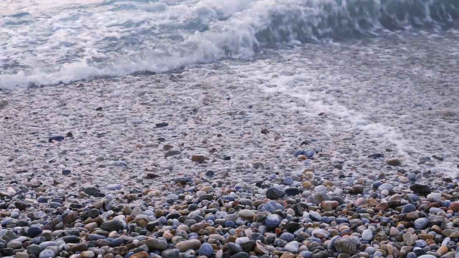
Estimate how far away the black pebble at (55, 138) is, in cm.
429.7
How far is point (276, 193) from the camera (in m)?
3.223
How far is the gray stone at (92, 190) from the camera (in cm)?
335.7
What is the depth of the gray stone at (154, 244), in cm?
259.0
